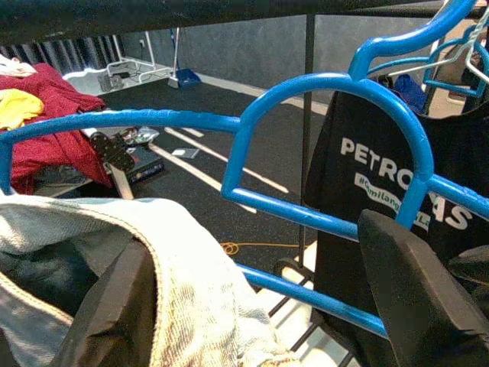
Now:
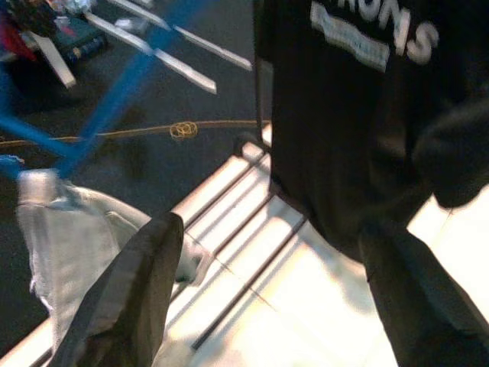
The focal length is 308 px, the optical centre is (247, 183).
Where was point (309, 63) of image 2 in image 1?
[355, 216]
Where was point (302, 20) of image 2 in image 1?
[348, 183]
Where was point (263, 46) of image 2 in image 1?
[313, 196]
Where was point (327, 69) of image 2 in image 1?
hidden
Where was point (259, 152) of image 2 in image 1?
[299, 279]
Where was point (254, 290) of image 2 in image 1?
out of view
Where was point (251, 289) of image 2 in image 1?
out of view
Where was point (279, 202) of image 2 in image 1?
[320, 333]
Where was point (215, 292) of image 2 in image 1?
out of view
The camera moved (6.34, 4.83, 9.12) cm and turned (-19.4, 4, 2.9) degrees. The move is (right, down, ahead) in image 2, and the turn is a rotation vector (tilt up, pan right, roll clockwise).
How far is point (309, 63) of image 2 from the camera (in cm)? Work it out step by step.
Match in image 1: (355, 216)
Lens distortion: small
Corrected for the turn = (355, 216) rotated by (19.4, -4, -2.9) degrees = (332, 106)
Shift in y = 106 − 63 = 43 px
Pixels from centre = 106 − 183 = -77 px
Depth = (focal length × move down − pixels from centre × move ahead) ÷ shift = (308 × 4.83 − (-77) × 9.12) ÷ 43 = (1487.64 − (-702.24)) ÷ 43 = 2189.88 ÷ 43 = 50.9 cm
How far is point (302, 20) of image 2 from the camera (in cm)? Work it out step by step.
Match in image 1: (348, 183)
Lens distortion: small
Corrected for the turn = (348, 183) rotated by (19.4, -4, -2.9) degrees = (327, 71)
Shift in y = 71 − 20 = 51 px
Pixels from centre = 71 − 183 = -112 px
Depth = (focal length × move down − pixels from centre × move ahead) ÷ shift = (308 × 4.83 − (-112) × 9.12) ÷ 51 = (1487.64 − (-1021.44)) ÷ 51 = 2509.08 ÷ 51 = 49.2 cm
